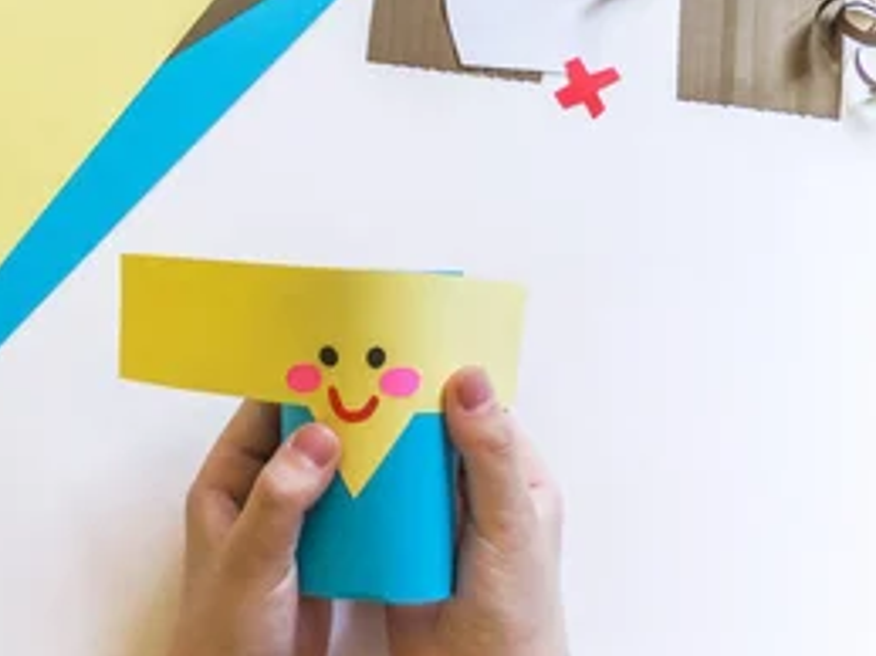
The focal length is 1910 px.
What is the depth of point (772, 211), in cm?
68.4
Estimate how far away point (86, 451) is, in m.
0.669
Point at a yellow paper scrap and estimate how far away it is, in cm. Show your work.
Location: (319, 339)
Edge pixels: (123, 322), (515, 360)
Apparent size = sqrt((515 - 123)**2 + (360 - 322)**2) = 394 px
Actual size ~ 11.7 cm
Distance from the camera = focal length * actual size / apparent size = 1910 * 11.7 / 394 = 56.7 cm
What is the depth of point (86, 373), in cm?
67.2
